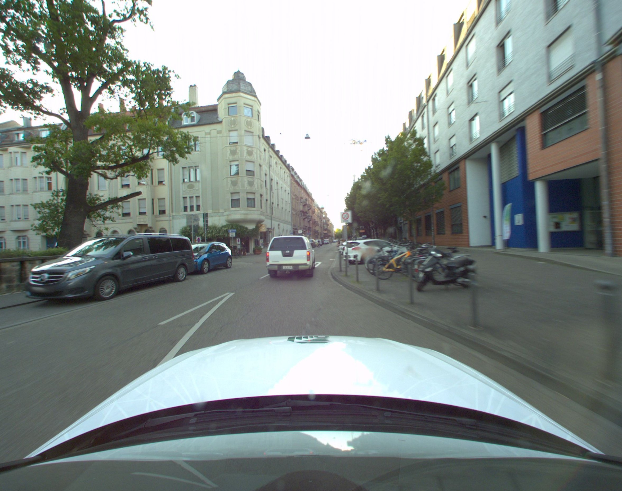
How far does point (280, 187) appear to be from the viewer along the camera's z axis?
145ft

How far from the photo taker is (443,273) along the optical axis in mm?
6780

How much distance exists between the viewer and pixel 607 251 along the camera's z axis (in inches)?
378

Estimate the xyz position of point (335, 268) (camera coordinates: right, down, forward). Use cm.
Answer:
(116, 115, 1288)

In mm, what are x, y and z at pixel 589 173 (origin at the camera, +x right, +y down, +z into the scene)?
(12971, -3341, 12302)

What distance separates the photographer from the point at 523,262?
10.6m

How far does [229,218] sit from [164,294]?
22.5 m

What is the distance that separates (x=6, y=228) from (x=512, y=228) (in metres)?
56.8

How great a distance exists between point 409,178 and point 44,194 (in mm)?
44503

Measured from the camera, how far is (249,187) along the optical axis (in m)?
29.3

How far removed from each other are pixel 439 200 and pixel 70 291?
2231 centimetres

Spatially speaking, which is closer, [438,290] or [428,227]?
[438,290]

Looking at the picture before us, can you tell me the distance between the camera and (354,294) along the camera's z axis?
284 inches

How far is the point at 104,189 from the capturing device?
1256 inches

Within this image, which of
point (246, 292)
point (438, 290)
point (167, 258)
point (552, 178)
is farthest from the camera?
point (552, 178)

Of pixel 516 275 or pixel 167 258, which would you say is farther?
pixel 167 258

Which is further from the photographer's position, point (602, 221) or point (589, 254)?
point (589, 254)

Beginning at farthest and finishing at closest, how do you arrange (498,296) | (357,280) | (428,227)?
(428,227), (357,280), (498,296)

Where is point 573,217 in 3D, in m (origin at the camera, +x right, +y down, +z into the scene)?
(13.75, -1.47, 13.87)

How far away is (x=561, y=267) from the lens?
891 centimetres

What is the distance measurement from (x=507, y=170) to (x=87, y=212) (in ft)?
85.9

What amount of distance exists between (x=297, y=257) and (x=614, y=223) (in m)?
11.4

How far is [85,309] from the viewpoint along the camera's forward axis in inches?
240
